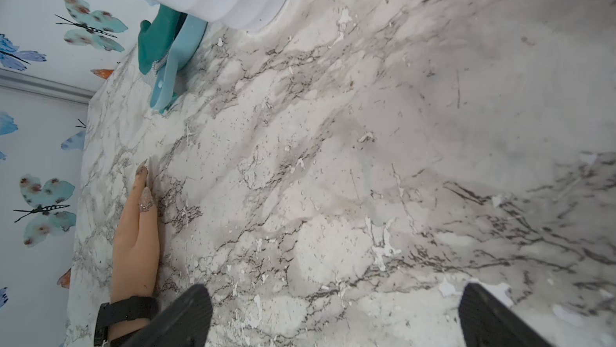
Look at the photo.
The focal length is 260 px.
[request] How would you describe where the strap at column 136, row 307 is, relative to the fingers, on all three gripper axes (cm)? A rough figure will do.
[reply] 21 left, 19 down, 12 forward
